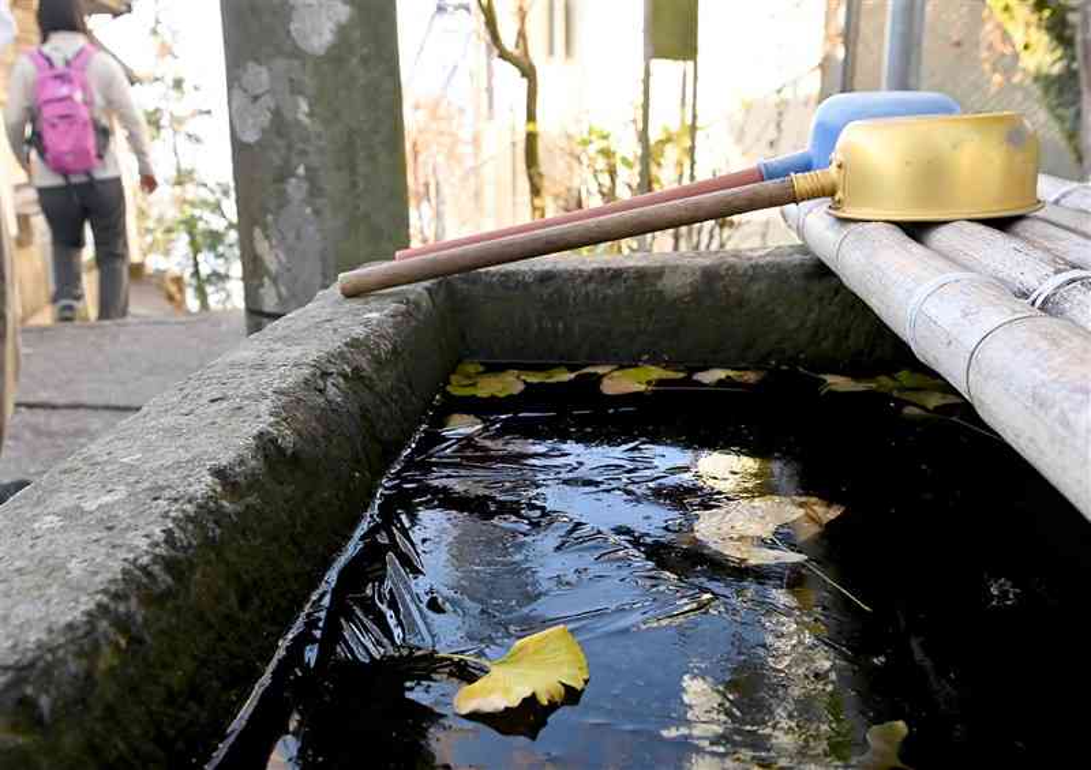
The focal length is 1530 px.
The vector from the blue plastic object at 847,115 to the red ladle handle at 596,210 has a length of 185 millimetres.
Relative to the camera, the blue plastic object sits at a depth of 1051 millimetres.
From the brass ladle at 851,183 to the spot at pixel 192,533 it is 478 millimetres.
In camera coordinates, the wooden ladle handle at 568,236 has a depth of 956 millimetres.
From the camera's viewpoint, the farther of the spot at pixel 158,623 and the red ladle handle at 596,210 is the red ladle handle at 596,210.
The z-distance from the camera to the brass ladle is 948 millimetres.
Checking the spot at pixel 711,293 against the spot at pixel 192,533, the one with less depth is the spot at pixel 192,533.
The spot at pixel 700,649 appears at a camera distance of 729 millimetres.
